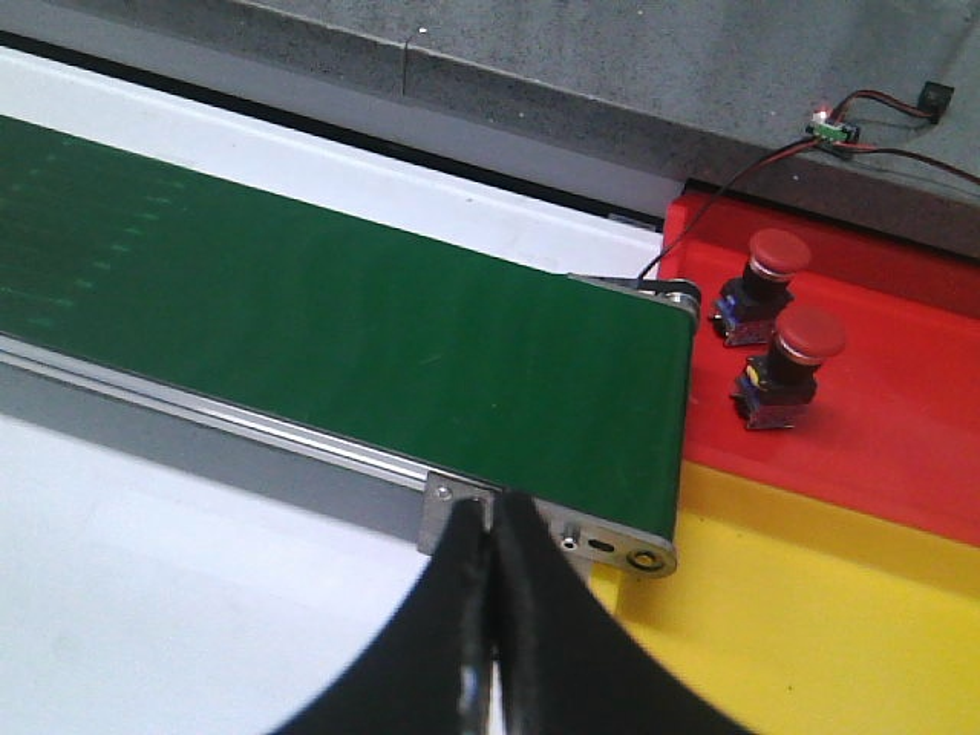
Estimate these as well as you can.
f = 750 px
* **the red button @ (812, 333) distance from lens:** 0.41 metres
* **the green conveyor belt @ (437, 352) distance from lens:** 0.38 metres
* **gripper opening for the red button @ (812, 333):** 0.04 metres
